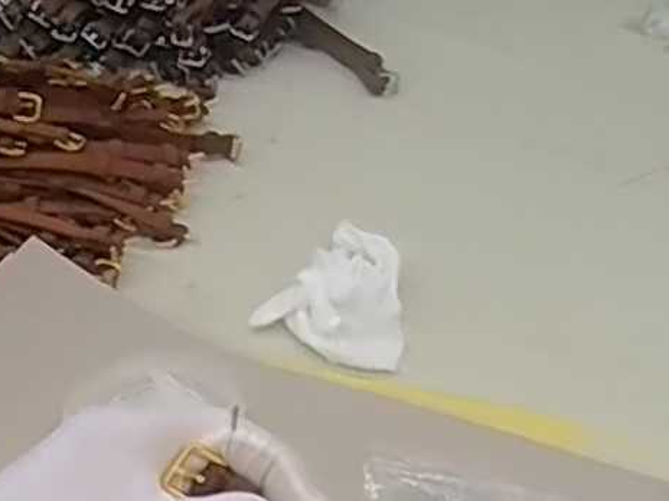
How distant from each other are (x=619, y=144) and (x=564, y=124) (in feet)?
0.165

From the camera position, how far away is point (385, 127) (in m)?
0.816

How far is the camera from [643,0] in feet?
3.190

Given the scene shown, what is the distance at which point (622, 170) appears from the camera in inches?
29.75

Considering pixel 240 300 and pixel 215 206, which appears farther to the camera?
pixel 215 206

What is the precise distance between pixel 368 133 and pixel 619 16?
0.333m

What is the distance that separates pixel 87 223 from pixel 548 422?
0.346 m

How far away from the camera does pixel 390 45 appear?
93.6 cm

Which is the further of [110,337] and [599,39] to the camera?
[599,39]

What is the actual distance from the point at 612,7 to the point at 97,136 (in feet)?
1.816

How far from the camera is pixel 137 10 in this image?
88.1 centimetres

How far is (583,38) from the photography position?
0.943m

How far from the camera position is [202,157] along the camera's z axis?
75.8cm

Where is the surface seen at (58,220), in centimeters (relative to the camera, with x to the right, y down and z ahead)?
(-19.6, -2.1, 67.0)

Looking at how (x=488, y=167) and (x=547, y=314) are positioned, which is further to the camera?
(x=488, y=167)

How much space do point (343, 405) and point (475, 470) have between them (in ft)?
0.265

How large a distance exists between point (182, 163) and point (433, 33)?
0.358m

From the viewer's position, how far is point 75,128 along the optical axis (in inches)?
28.58

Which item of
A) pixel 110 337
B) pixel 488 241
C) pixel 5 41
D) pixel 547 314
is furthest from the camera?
pixel 5 41

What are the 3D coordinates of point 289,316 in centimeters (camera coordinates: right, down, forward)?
(-2.9, 4.2, 60.9)

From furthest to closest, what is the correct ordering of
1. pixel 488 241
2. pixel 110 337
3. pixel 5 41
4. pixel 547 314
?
pixel 5 41 > pixel 488 241 > pixel 547 314 > pixel 110 337

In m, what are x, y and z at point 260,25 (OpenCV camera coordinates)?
(-0.069, -0.210, 0.880)

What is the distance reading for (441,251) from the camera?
68.7 centimetres
